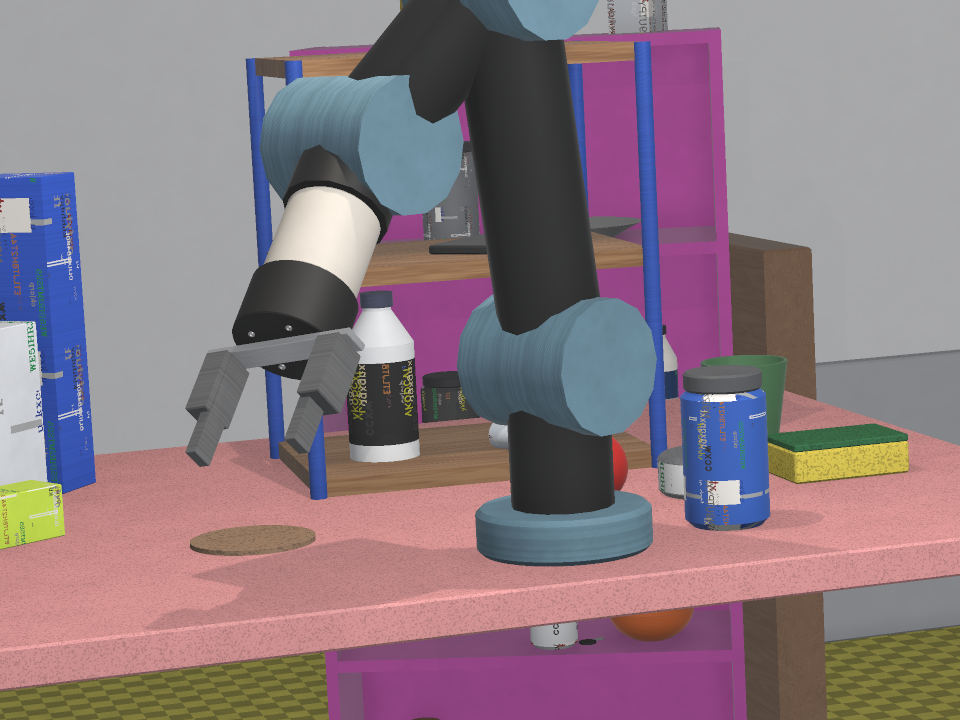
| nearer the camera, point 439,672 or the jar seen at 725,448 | jar seen at 725,448 |
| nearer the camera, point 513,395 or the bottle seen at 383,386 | point 513,395 |
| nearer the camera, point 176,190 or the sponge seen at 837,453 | sponge seen at 837,453 |
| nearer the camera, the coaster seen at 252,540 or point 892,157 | coaster seen at 252,540 |
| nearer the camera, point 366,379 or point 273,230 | point 366,379 |
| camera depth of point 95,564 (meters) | 2.09 |
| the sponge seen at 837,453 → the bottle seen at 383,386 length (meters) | 0.42 |
